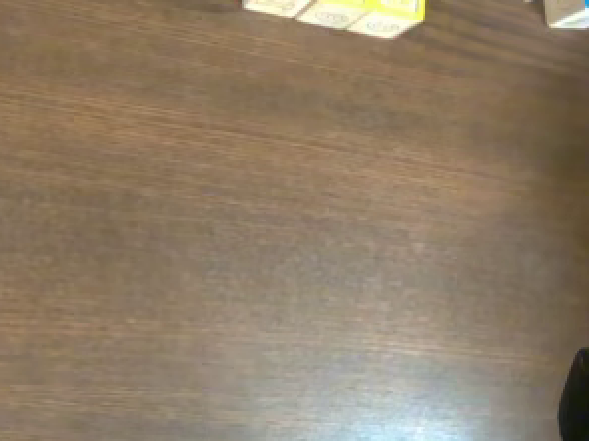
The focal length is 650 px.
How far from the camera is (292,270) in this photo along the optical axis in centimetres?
34.3

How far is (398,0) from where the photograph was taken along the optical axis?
340mm

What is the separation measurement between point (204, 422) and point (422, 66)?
228 millimetres

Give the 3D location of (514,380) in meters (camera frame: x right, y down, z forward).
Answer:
(0.121, 0.089, 0.391)

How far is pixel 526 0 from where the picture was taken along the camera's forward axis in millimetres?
411

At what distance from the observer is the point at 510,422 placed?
0.389 metres

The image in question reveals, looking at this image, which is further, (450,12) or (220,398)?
(450,12)

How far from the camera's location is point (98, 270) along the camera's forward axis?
0.303m

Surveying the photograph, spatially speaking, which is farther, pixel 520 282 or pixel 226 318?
pixel 520 282

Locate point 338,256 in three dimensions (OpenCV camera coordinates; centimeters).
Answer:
(2.2, 1.9, 35.3)

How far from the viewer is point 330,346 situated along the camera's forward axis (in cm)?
34.9

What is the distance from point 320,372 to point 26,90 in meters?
0.204

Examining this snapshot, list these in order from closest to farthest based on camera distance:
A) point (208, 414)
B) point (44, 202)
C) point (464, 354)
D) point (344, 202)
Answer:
point (44, 202) → point (208, 414) → point (344, 202) → point (464, 354)

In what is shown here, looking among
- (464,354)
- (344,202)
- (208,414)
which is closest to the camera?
(208,414)

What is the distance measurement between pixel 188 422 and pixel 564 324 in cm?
22.8

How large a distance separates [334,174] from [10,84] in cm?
17.2

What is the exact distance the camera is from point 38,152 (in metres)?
0.294

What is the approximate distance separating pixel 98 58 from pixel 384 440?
0.808 feet

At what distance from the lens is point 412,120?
375 mm

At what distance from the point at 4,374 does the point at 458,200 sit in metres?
0.257

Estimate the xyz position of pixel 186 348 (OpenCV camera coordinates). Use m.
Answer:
(-0.054, 0.062, 0.319)

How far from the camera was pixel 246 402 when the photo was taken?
12.98 inches
